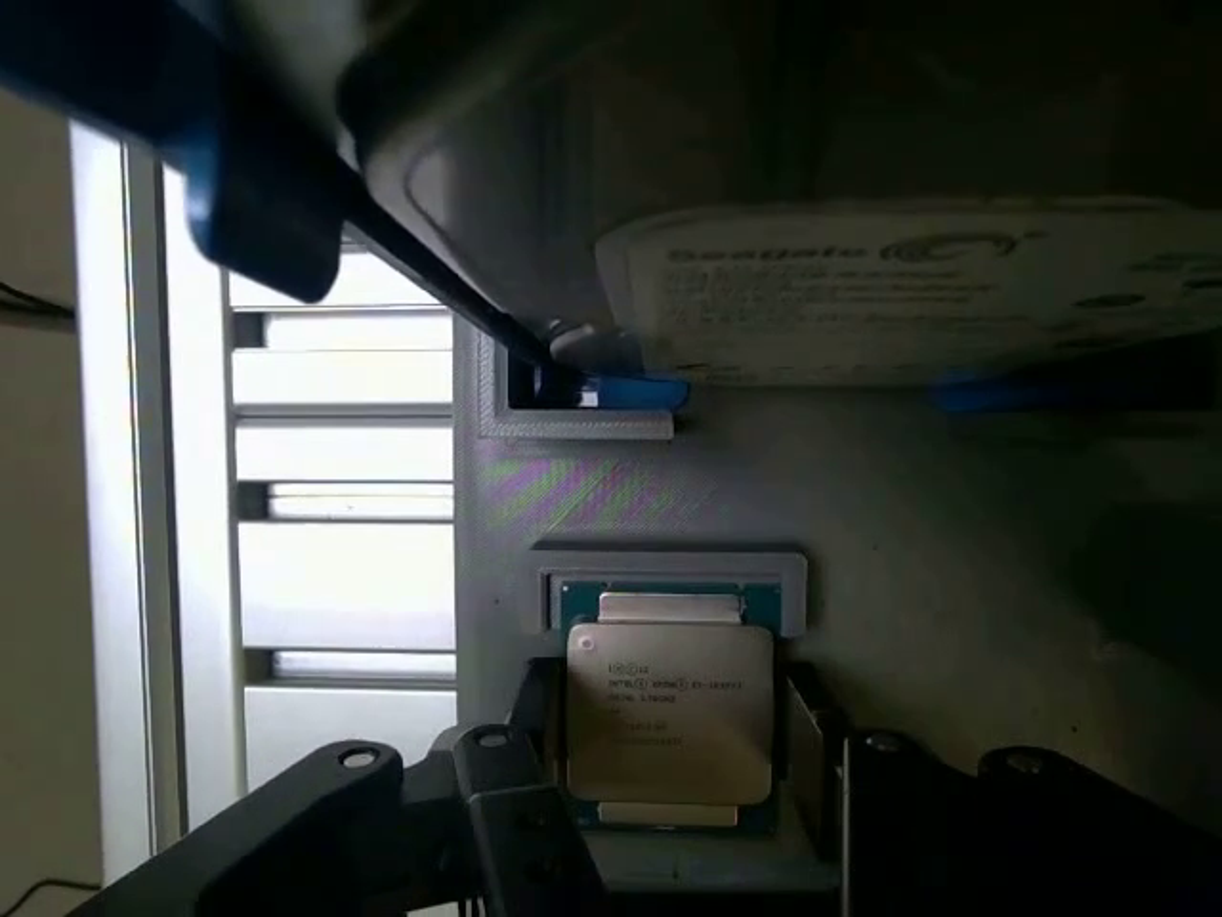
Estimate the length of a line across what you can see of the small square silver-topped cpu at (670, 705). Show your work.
Actual size: about 3.5 cm
Opposite edges: (670, 623), (670, 803)
Apparent size = 803 - 623 = 180 px
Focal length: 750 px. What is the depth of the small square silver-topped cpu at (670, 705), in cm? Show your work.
Depth = focal length * actual size / apparent size = 750 * 3.5 / 180 = 14.6 cm
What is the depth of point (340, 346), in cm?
17.1
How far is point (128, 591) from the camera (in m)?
0.172
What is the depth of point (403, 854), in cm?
9.8
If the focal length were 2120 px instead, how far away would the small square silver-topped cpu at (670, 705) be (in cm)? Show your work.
Depth = focal length * actual size / apparent size = 2120 * 3.5 / 180 = 41.2 cm
